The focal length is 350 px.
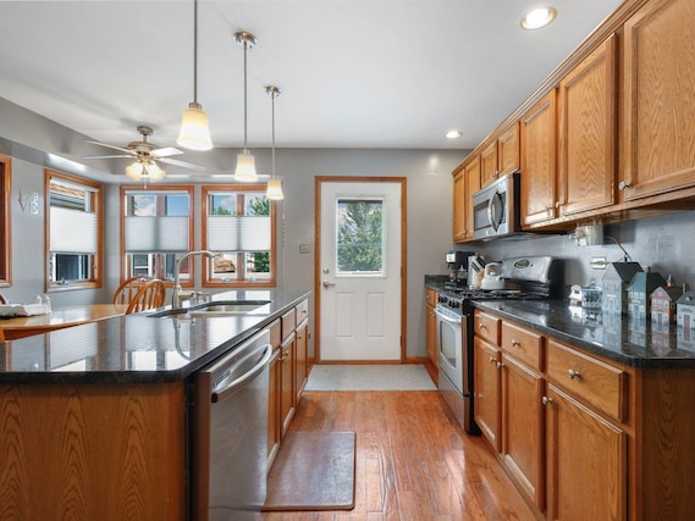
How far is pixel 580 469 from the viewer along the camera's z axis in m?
1.18

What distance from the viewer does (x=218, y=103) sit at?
2.97 meters

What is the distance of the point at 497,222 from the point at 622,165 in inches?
46.1

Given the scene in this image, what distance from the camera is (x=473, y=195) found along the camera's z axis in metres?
3.20

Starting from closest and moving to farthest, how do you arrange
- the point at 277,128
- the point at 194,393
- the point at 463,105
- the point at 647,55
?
the point at 194,393
the point at 647,55
the point at 463,105
the point at 277,128

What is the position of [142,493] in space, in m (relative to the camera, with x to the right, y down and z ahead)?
(-0.49, 0.56, 0.86)

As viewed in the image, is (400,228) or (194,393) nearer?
(194,393)

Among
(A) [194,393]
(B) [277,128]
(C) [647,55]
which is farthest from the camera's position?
(B) [277,128]

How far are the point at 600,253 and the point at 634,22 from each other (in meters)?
1.20

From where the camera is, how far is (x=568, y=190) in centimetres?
180

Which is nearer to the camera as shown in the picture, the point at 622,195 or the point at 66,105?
the point at 622,195

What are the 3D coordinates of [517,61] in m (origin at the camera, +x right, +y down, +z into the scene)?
(1.13, -1.32, 2.29)

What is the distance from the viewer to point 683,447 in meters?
0.96

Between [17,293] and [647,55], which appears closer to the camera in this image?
[647,55]

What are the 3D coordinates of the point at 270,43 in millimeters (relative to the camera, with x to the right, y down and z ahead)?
(-464, -1320, 2152)

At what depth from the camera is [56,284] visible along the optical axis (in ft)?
12.9

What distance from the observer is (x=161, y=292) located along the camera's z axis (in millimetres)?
3504

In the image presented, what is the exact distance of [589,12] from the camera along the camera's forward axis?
1.81m

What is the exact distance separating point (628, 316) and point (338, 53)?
2.18m

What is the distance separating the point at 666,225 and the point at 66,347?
2.42 meters

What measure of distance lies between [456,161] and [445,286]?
4.99 ft

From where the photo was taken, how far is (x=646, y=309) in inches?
59.4

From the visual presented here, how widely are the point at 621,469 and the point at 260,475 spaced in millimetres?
1272
